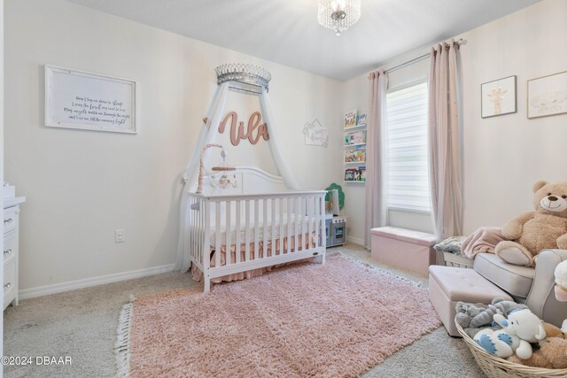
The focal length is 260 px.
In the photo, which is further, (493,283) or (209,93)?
(209,93)

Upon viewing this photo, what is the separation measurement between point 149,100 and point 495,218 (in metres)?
3.46

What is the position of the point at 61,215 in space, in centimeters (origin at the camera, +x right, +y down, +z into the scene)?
(-186, 22, 221)

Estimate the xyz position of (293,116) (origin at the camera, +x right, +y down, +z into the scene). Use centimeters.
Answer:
(14, -99, 358)

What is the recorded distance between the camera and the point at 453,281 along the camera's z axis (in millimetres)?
1664

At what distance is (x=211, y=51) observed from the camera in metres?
2.88

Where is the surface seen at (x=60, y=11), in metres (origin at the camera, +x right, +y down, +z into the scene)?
(-1.84, -1.47, 2.17)

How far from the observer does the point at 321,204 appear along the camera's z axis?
2.92 m

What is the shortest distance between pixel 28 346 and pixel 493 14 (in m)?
4.14

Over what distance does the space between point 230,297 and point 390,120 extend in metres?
2.76

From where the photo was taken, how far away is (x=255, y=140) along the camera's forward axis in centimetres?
322

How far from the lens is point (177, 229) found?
2.72m

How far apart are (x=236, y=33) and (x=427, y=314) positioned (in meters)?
2.96

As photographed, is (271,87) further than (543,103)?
Yes

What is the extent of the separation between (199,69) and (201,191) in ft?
4.38

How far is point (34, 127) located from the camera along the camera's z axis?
2.10 m

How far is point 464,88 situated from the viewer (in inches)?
103

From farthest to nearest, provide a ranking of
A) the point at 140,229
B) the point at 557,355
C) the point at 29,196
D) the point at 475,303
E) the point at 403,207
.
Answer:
the point at 403,207 → the point at 140,229 → the point at 29,196 → the point at 475,303 → the point at 557,355

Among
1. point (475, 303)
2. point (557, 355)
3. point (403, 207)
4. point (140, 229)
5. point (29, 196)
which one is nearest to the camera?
point (557, 355)

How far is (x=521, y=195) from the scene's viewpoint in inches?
89.5

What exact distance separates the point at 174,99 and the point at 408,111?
2.63 m

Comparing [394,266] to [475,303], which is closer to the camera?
[475,303]

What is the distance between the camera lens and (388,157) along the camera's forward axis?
3318 millimetres
